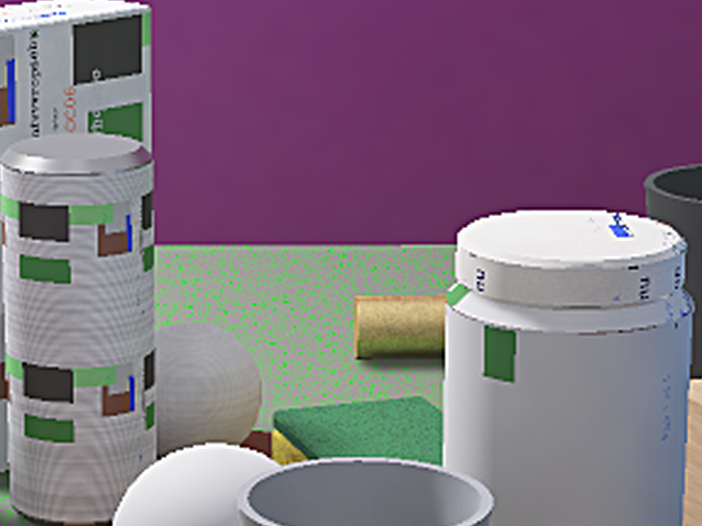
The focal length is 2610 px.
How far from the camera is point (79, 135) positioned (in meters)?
0.920

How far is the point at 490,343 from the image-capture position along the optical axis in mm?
766

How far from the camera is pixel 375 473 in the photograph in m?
0.747

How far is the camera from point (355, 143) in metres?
1.315

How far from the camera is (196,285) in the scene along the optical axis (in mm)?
1250

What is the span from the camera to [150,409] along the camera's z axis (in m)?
0.918

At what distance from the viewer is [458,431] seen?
0.784 m

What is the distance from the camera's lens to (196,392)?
37.71 inches
